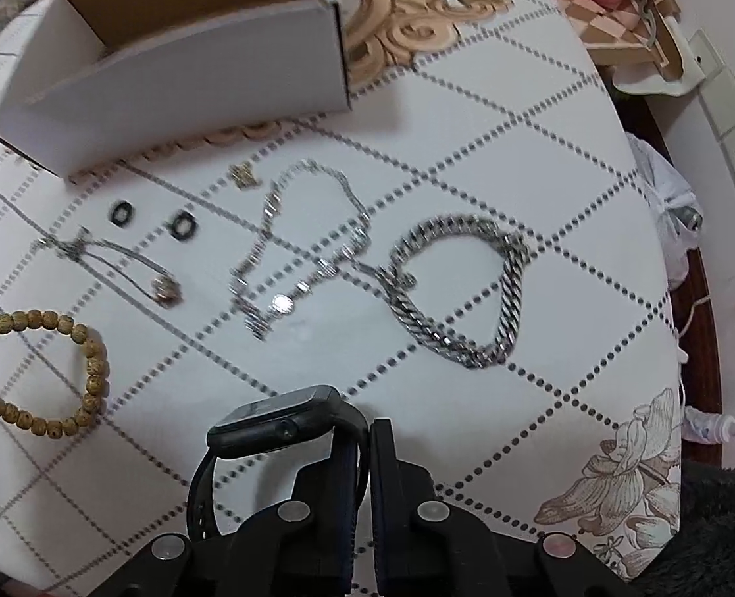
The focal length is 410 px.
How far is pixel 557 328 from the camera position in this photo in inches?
6.39

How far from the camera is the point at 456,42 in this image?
19.6 cm

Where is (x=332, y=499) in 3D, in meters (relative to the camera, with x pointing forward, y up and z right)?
(0.082, -0.044, -0.008)

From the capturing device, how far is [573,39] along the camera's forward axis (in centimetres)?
19.7

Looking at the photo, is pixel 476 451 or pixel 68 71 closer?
pixel 476 451

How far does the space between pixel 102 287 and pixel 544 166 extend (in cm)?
22.8

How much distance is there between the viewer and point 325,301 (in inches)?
6.65

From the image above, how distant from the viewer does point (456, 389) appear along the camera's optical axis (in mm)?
159

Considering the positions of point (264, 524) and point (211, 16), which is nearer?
point (264, 524)

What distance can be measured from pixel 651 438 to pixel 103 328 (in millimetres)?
271

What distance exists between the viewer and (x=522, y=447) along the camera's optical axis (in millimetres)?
153

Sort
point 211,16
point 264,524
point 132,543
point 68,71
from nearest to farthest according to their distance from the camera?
point 264,524 < point 132,543 < point 68,71 < point 211,16

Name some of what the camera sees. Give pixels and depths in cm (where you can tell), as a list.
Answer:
- thin pendant necklace [127,265]
- black smartwatch [279,422]: 10.4 cm
- sparkly chain [312,235]
- heavy silver curb bracelet [464,288]

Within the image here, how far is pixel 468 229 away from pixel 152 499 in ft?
0.63

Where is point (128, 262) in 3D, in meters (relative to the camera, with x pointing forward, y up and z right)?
(0.177, 0.020, -0.119)

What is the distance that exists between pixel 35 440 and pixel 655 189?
72.5 centimetres

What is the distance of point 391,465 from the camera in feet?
0.31

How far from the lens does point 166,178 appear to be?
0.609 feet
